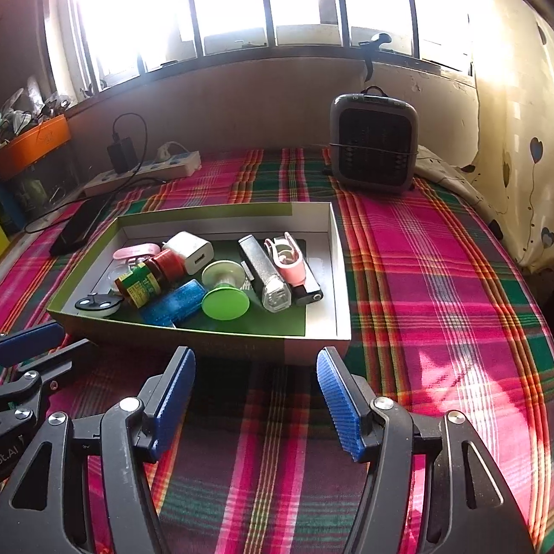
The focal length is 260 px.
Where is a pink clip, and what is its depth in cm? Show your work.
Position in the image: (285, 252)
Edge pixels: (275, 266), (302, 253)
Size in the image = √((302 − 275)² + (266 − 253)²) = 30 px
Real size ≈ 2.2 cm
Depth = focal length × real size / size in the image = 260 × 2.2 / 30 = 19.1 cm
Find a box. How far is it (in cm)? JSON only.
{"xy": [325, 324], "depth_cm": 18.1}
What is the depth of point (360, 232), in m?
0.25
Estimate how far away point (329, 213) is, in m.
0.23
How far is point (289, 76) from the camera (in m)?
0.36
